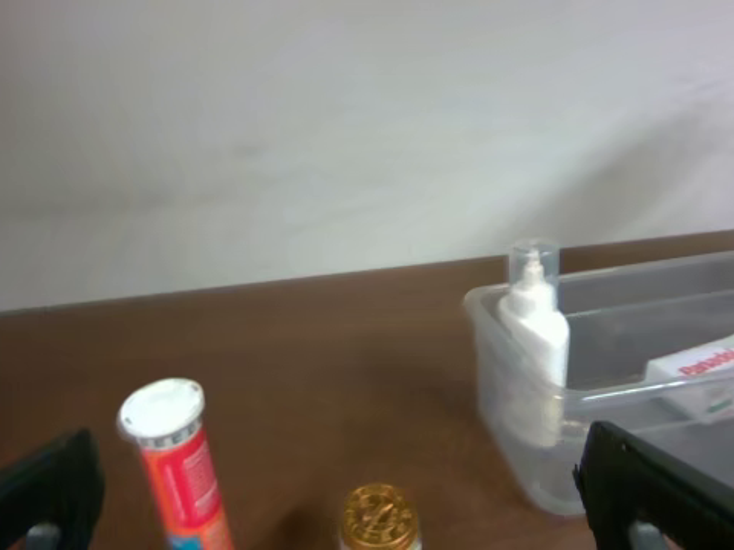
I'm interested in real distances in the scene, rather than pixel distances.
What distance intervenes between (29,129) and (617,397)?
0.618 m

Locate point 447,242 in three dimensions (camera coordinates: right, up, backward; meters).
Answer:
(0.105, 0.043, -0.659)

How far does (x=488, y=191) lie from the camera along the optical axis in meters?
0.640

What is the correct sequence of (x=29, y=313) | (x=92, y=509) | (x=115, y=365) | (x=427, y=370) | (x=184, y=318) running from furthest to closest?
(x=29, y=313)
(x=184, y=318)
(x=115, y=365)
(x=427, y=370)
(x=92, y=509)

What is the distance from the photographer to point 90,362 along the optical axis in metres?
0.494

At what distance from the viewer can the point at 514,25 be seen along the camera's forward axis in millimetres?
566

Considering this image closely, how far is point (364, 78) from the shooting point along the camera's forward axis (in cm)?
56.5

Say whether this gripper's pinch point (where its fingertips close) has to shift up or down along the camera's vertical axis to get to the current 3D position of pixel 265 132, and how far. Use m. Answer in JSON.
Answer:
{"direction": "up", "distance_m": 0.200}

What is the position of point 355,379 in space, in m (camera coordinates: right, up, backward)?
(-0.011, -0.094, -0.444)

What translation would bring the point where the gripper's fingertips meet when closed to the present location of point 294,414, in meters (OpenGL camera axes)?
(-0.055, -0.081, -0.310)

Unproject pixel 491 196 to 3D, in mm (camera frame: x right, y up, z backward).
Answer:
(159, 101, -643)

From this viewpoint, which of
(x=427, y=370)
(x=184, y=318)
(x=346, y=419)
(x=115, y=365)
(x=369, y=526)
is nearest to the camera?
(x=369, y=526)

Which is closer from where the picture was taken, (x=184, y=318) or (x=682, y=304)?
(x=682, y=304)

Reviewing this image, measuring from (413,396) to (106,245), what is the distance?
16.74 inches

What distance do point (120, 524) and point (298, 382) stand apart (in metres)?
0.177

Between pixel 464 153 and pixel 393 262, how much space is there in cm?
16.3

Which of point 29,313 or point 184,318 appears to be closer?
point 184,318

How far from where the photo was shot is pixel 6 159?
542 mm

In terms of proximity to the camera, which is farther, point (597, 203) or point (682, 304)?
point (597, 203)

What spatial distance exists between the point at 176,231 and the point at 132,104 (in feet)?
0.499

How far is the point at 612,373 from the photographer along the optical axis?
16.43 inches

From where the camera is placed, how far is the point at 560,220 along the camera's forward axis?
26.36 inches

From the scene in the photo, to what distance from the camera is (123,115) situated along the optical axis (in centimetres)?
54.2

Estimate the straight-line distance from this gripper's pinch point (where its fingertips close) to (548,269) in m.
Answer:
0.254

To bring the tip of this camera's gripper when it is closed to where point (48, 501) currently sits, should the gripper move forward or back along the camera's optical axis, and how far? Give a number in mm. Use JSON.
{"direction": "back", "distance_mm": 19}

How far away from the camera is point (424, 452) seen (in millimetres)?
359
